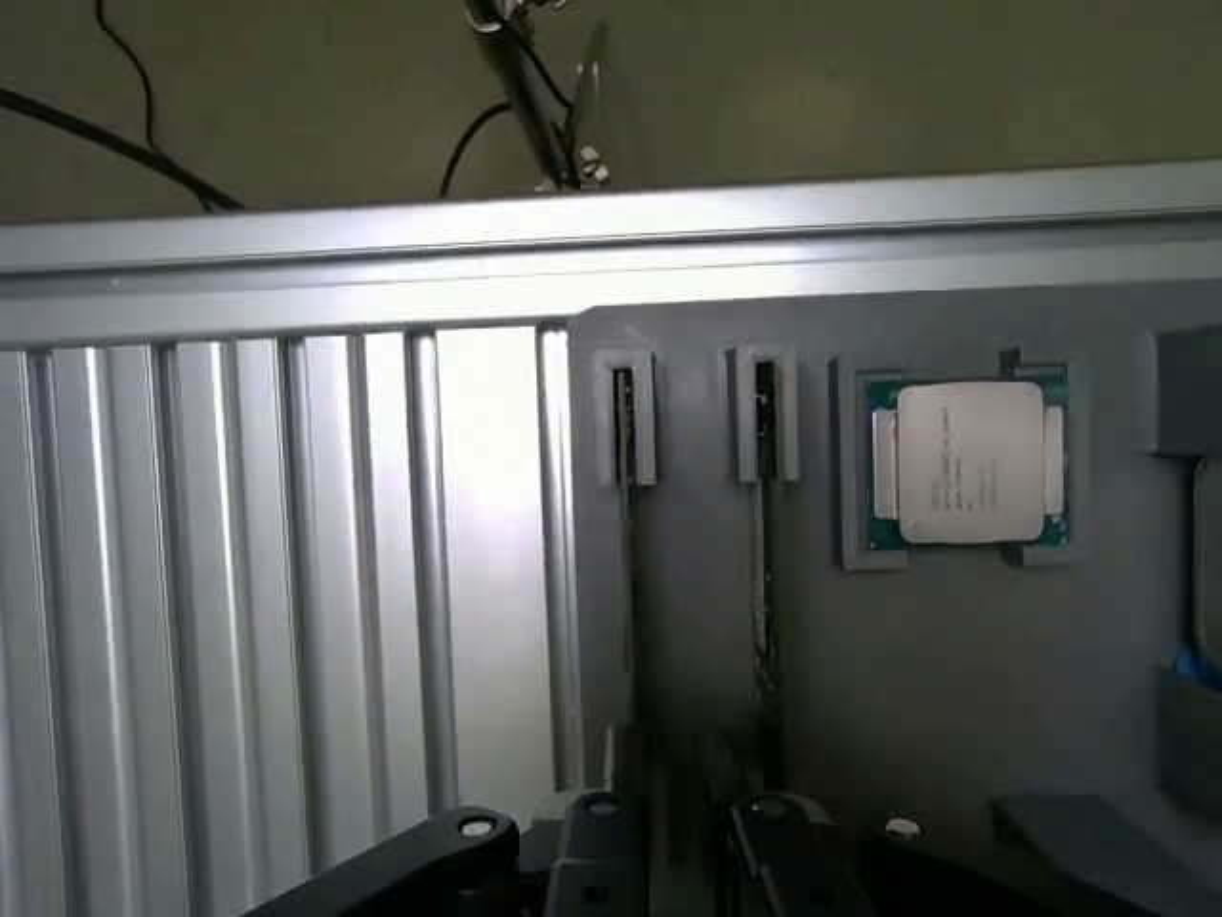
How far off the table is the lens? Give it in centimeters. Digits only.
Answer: 22.4
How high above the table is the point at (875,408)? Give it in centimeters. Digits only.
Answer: 2.0
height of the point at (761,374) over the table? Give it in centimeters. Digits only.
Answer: 2.9
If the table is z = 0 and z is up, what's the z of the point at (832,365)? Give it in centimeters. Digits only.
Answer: 1.6
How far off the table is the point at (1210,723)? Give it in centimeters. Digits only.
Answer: 3.1
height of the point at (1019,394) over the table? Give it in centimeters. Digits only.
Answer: 2.4
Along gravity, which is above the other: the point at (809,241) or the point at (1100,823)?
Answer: point at (1100,823)
